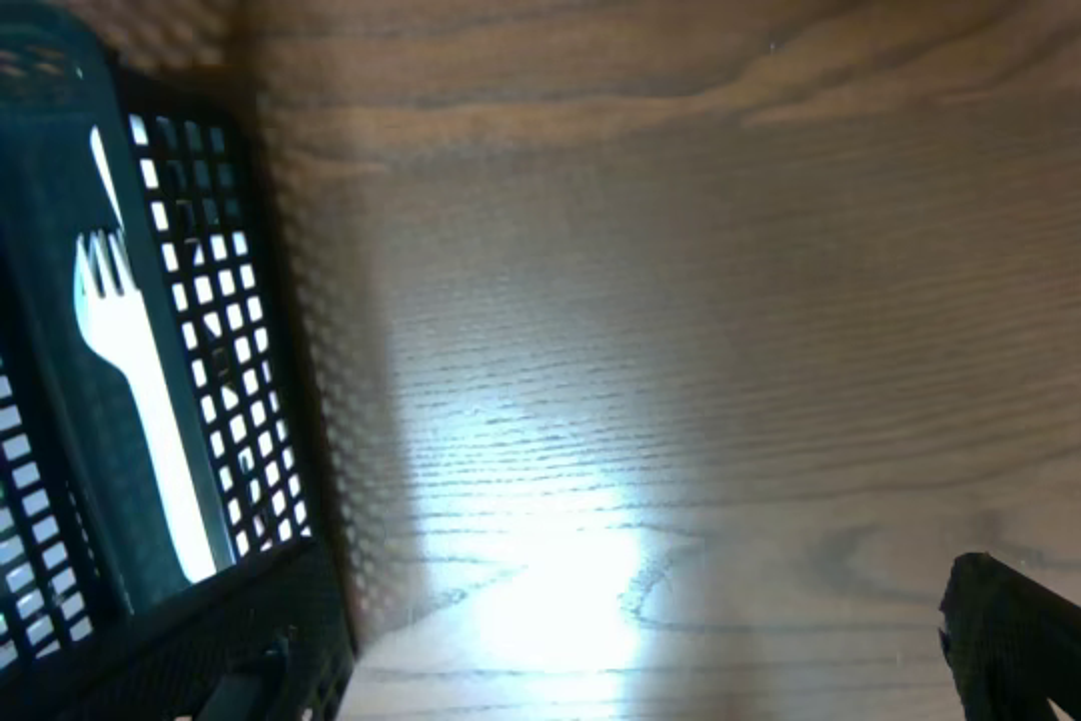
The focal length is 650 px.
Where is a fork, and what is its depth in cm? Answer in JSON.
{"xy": [113, 321], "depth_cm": 25.5}
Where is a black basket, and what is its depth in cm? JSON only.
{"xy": [95, 587], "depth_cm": 28.2}
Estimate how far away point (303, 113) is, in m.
0.247
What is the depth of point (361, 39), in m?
0.241
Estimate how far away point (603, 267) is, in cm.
26.5
